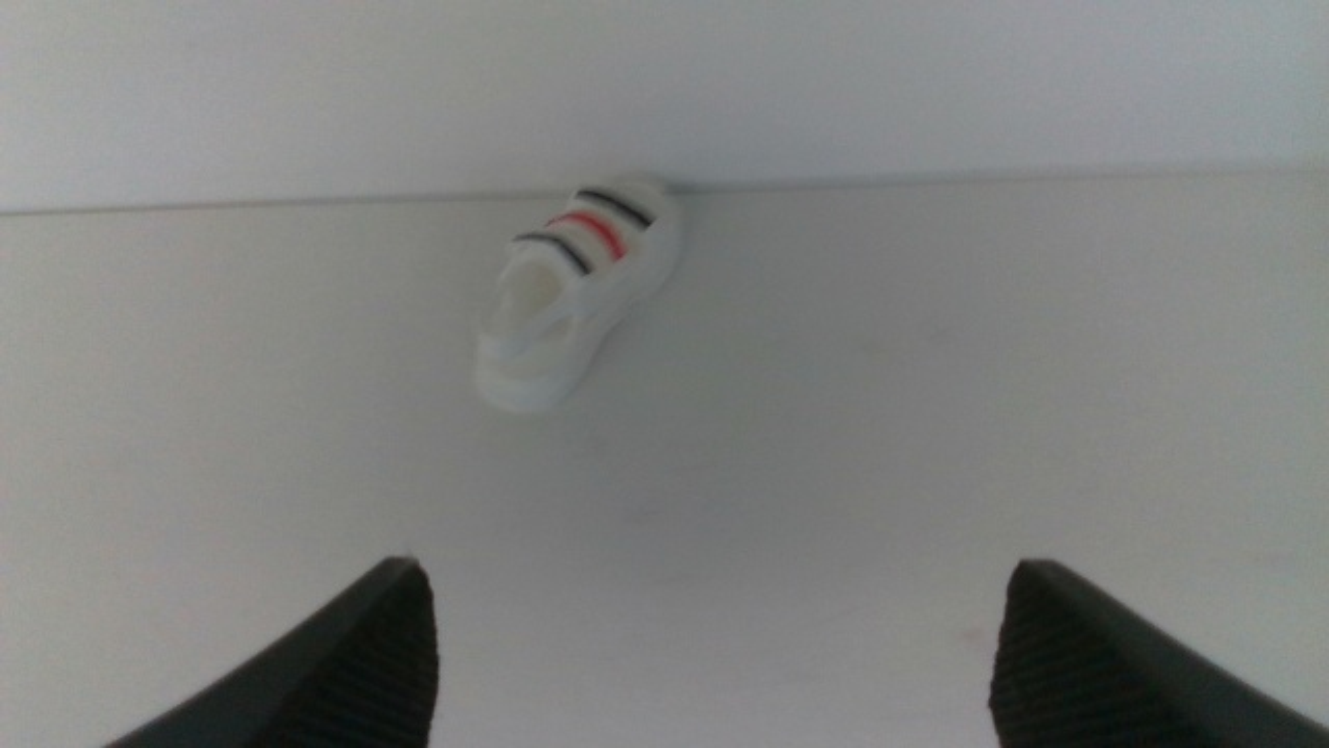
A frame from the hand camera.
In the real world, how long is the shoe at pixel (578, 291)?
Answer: around 0.128 m
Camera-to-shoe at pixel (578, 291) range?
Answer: It's roughly 0.393 m from the lens.
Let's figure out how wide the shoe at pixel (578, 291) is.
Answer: 0.058 m or so.
